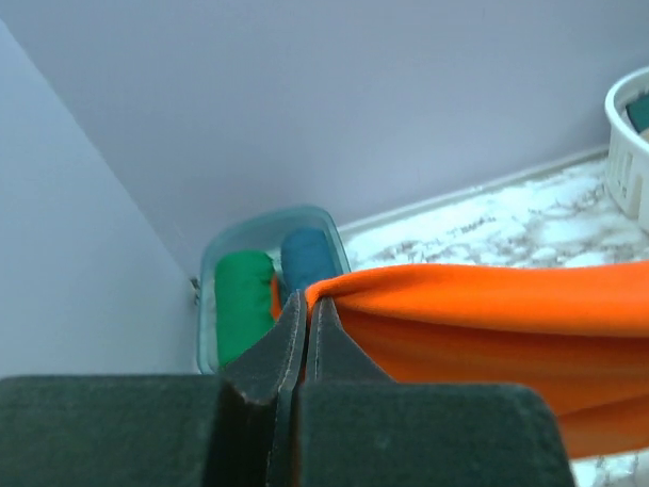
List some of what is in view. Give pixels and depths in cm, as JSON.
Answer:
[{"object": "cloth", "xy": [499, 310], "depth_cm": 13.9}]

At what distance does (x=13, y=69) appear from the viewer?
0.541 metres

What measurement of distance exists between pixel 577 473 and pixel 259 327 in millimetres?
424

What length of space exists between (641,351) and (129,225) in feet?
2.364

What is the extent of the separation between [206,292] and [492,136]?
0.606m

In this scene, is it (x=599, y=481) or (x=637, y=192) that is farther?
(x=637, y=192)

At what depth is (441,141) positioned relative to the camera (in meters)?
0.785

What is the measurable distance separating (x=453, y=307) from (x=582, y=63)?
0.806 meters

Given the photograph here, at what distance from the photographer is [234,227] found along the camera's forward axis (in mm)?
811

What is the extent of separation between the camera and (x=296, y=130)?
723 mm

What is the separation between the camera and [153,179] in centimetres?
73.3

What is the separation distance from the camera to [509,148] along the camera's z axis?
82.0 cm

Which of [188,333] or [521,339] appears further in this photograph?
[188,333]

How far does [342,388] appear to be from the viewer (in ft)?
0.107

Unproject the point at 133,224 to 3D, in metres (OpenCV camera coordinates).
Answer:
(-0.332, -0.033, 0.729)

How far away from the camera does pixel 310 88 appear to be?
2.238 feet

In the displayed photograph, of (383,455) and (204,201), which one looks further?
(204,201)

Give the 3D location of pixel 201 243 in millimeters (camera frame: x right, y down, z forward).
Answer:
(-244, 0, 835)
